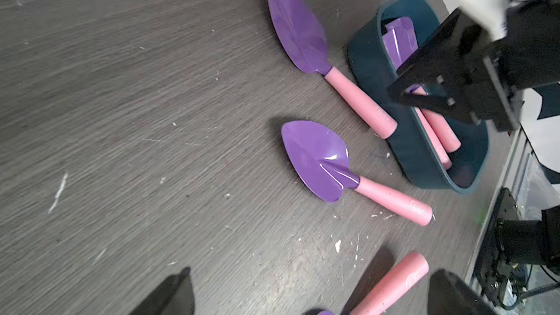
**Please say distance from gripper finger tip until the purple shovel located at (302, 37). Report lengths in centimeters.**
Approximately 28.6 centimeters.

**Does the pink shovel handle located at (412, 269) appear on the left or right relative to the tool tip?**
Right.

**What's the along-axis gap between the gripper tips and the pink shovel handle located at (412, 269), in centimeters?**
Approximately 16.2 centimeters.

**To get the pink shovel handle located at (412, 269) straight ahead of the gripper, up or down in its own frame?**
Down.

